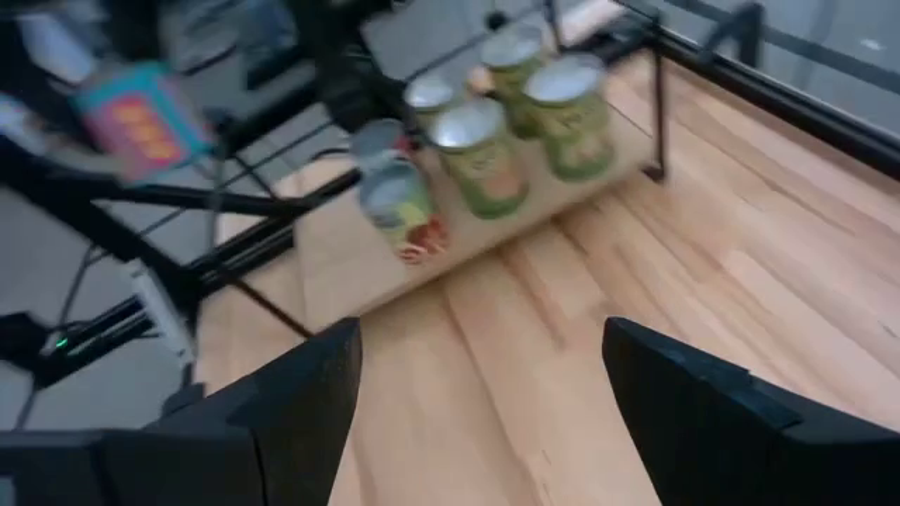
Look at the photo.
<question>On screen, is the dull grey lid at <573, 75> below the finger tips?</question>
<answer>No.</answer>
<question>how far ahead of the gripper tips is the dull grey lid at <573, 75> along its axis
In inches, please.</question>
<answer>13.2 in.</answer>
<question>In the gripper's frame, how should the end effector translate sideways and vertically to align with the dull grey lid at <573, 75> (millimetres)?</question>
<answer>Right 101 mm, then up 65 mm.</answer>
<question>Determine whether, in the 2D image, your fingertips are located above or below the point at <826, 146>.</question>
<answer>Below.</answer>
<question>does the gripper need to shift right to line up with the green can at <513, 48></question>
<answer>Yes.</answer>
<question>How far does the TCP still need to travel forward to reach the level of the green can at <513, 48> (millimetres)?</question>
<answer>414 mm.</answer>
